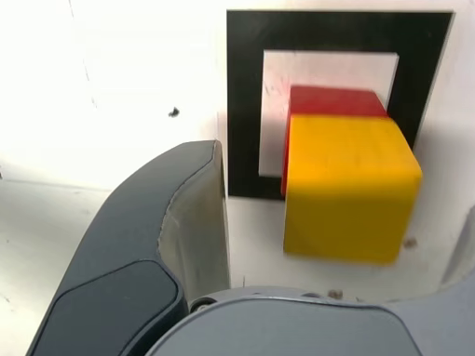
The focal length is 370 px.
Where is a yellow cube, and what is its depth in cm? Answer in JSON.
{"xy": [355, 175], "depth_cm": 11.4}
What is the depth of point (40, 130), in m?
0.23
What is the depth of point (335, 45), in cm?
16.7
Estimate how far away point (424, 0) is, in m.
0.15
